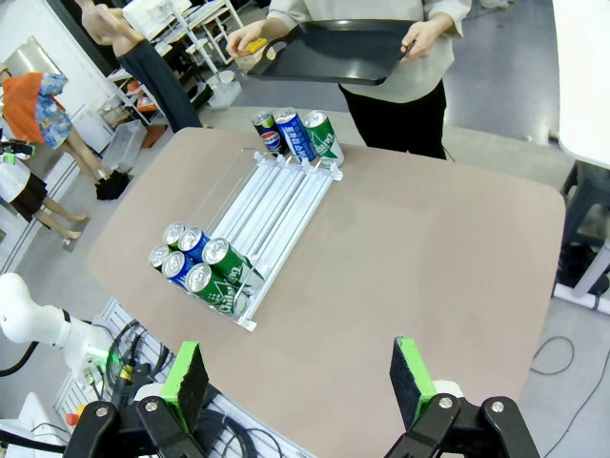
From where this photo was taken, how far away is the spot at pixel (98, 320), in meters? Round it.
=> The camera is 1.01 m from the spot at pixel (98, 320).
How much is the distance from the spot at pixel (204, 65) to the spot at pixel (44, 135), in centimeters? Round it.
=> It's about 187 cm.
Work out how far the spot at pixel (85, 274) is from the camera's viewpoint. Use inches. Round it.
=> The depth is 97 in.
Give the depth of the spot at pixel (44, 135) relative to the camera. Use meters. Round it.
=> Maybe 2.09 m.
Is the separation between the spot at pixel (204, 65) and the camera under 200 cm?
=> no
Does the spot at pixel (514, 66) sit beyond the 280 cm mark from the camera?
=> no
